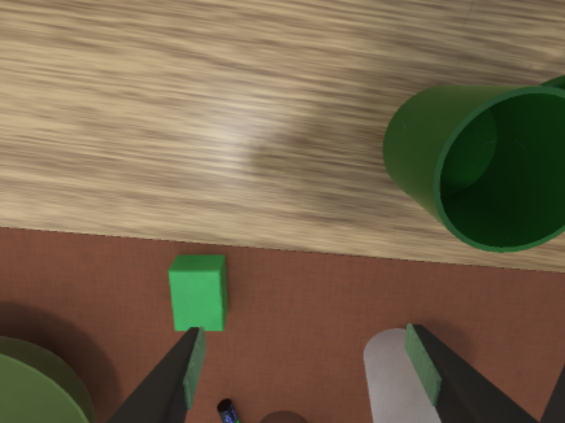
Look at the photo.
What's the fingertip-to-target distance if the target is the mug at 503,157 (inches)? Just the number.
7.8
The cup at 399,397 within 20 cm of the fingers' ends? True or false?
True.
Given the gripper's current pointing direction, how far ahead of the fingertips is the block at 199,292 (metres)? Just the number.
0.123
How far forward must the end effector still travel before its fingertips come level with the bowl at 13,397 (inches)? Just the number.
5.7
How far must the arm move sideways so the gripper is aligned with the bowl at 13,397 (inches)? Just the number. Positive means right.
-9.7
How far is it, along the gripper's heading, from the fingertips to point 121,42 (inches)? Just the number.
6.0
